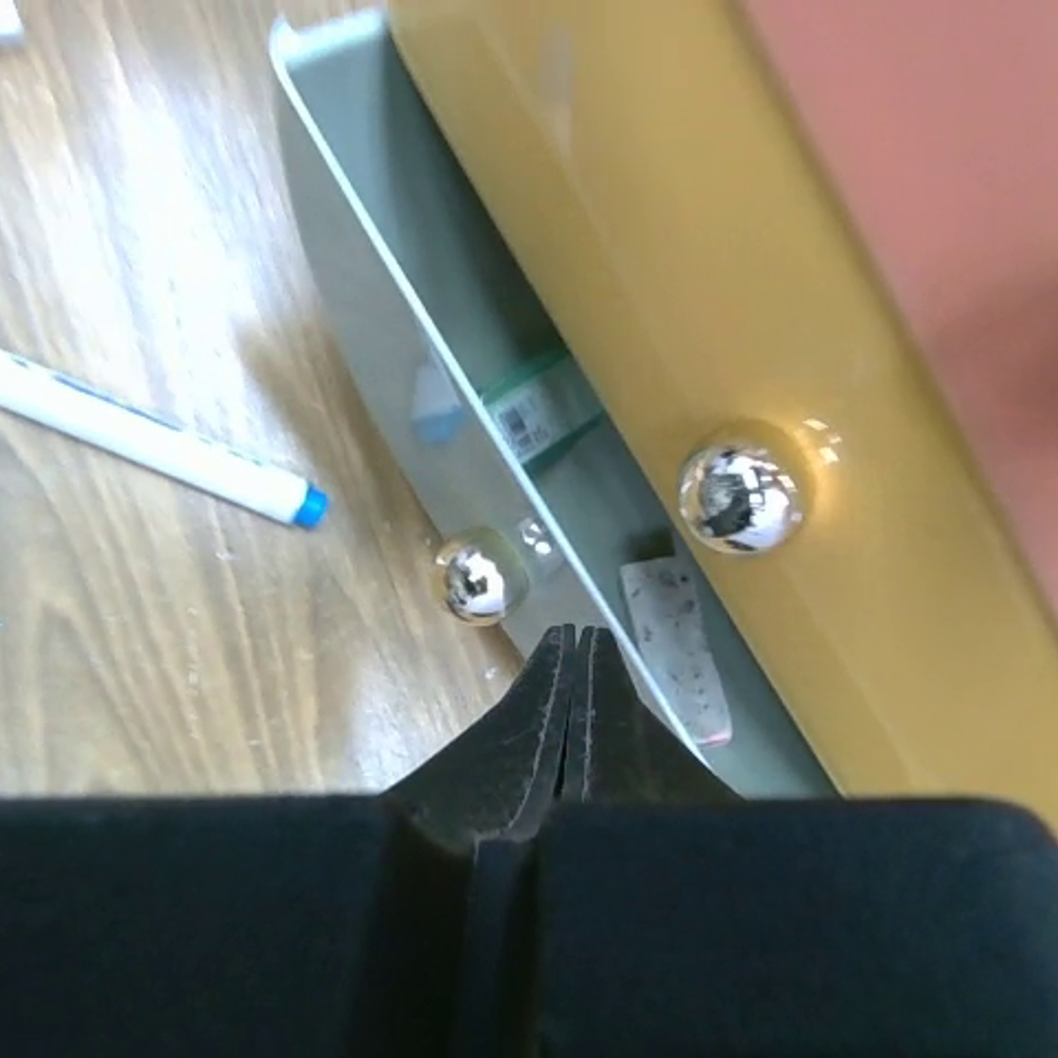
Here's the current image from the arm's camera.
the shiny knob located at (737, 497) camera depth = 5.6 inches
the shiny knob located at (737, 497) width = 0.8 inches
